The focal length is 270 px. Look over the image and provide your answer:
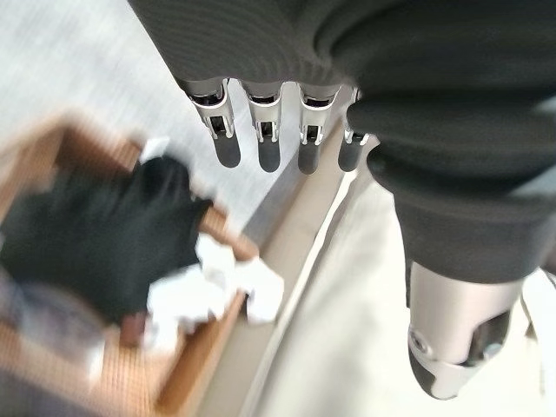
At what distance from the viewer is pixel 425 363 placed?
8.5 centimetres

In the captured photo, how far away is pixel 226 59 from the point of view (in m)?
0.08

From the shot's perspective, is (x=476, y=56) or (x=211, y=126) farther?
(x=211, y=126)

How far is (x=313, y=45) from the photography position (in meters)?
0.06

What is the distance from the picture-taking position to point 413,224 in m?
0.07

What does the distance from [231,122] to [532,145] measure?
12.7 cm

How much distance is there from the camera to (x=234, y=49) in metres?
0.07

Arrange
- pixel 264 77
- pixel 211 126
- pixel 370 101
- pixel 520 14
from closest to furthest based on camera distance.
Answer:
pixel 520 14 → pixel 370 101 → pixel 264 77 → pixel 211 126

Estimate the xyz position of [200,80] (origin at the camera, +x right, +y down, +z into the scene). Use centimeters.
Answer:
(-2.8, -4.9, 9.3)

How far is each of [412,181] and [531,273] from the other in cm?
3.5

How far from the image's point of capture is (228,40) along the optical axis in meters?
0.07

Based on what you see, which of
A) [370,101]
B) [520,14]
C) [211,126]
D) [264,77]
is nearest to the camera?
[520,14]

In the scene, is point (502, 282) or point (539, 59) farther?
point (502, 282)

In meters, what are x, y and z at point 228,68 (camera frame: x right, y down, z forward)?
(-0.016, -0.046, 0.081)

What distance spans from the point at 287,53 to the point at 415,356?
9.7cm

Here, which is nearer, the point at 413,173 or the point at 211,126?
the point at 413,173

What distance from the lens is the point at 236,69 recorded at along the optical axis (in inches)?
3.18

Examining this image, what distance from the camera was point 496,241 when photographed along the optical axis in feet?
0.19

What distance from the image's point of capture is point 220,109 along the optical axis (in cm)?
13.0

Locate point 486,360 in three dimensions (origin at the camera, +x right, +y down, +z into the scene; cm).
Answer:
(5.5, 3.7, 7.4)

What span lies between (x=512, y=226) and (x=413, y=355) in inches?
2.13

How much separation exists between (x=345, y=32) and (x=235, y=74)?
4.1 centimetres

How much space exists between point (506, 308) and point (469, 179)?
3.7 cm
